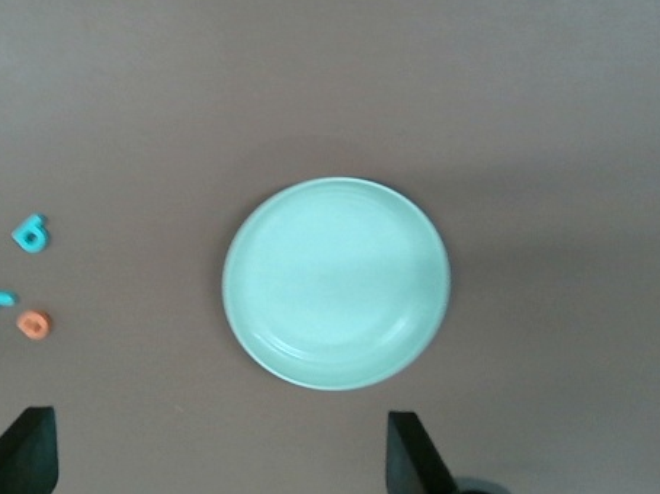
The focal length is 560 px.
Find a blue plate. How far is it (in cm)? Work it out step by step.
Location: (336, 282)
Opposite edges: (223, 283), (448, 283)
Size in pixels = 448 - 223 = 225 px
True size ~ 20.1 cm
Depth = focal length * true size / size in pixels = 560 * 20.1 / 225 = 50.0 cm
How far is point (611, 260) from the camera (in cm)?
51.7
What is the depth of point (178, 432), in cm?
55.6
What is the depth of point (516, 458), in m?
0.561
